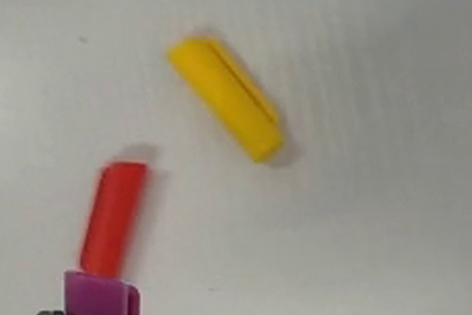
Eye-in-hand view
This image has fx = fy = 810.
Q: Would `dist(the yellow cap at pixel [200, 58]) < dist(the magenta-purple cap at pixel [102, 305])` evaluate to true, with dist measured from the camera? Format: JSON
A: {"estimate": "no"}
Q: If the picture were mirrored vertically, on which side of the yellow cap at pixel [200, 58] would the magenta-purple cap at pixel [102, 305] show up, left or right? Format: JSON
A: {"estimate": "left"}
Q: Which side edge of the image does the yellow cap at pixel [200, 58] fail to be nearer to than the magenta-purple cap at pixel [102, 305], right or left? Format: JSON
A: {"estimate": "left"}
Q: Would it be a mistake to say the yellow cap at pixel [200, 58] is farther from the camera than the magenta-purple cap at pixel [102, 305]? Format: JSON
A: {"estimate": "no"}
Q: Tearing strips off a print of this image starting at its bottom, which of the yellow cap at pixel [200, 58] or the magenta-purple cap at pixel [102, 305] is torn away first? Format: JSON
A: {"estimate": "the magenta-purple cap"}
